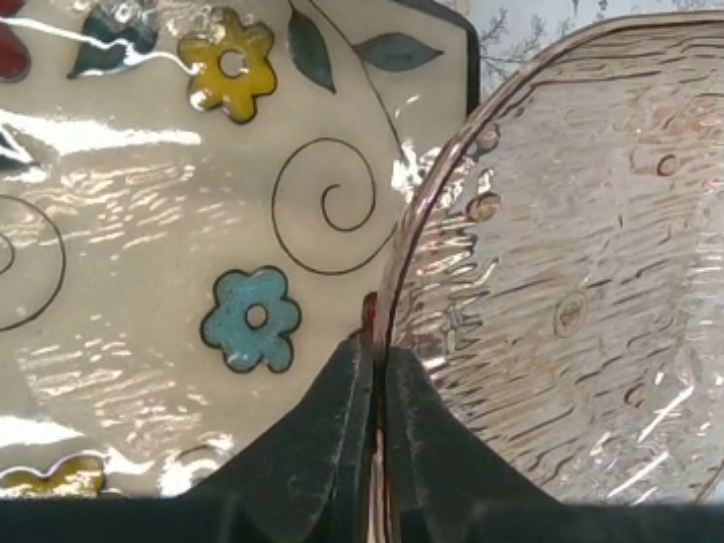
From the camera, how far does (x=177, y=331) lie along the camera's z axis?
241 mm

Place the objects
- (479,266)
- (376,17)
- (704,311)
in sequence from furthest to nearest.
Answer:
(376,17) > (704,311) > (479,266)

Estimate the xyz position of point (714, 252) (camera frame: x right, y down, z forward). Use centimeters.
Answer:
(9.1, -0.5, 20.2)

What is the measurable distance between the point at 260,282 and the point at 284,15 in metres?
0.09

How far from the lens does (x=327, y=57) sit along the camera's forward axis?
0.27 metres

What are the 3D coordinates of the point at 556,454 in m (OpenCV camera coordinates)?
(0.047, 0.044, 0.190)

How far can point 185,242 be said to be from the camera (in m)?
0.24

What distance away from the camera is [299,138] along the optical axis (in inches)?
10.44

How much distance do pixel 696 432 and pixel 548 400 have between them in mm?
54

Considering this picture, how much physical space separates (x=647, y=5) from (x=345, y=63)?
0.22m

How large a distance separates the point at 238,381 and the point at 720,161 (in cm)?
15.5

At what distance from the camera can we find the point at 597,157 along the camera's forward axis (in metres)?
0.17

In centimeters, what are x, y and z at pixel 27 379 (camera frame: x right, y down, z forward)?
(-8.9, 2.9, 21.3)

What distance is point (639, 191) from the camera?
0.609 feet

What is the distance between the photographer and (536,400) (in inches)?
7.24

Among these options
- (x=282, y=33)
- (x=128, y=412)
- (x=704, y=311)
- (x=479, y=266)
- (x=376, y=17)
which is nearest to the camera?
(x=479, y=266)

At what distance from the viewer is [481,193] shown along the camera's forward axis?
157 mm

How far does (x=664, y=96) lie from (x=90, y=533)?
0.17m

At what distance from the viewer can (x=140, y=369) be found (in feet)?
0.77

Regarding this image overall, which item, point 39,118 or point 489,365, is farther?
point 39,118

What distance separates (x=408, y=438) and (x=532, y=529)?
0.199 feet

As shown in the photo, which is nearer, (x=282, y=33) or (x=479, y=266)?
(x=479, y=266)

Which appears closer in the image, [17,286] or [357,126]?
[17,286]
